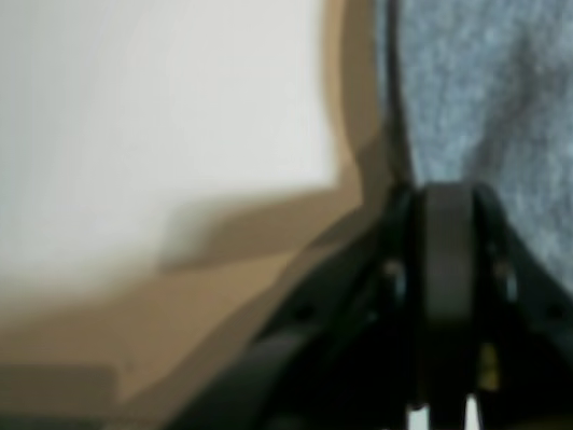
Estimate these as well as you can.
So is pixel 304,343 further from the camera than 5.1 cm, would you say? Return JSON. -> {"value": true}
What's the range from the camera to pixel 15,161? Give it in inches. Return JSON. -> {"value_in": 5.2}
